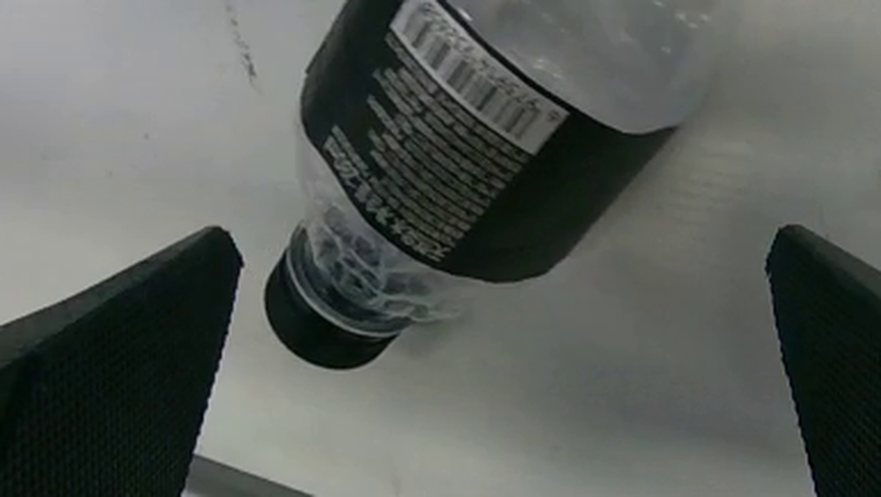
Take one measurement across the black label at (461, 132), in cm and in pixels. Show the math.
Real size: about 5.6 cm
Opposite edges: (329, 33), (587, 228)
Size in the image = sqrt((587 - 329)^2 + (228 - 33)^2) = 323 px
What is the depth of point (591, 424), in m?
0.205
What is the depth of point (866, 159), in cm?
17.2
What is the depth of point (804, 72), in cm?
17.4
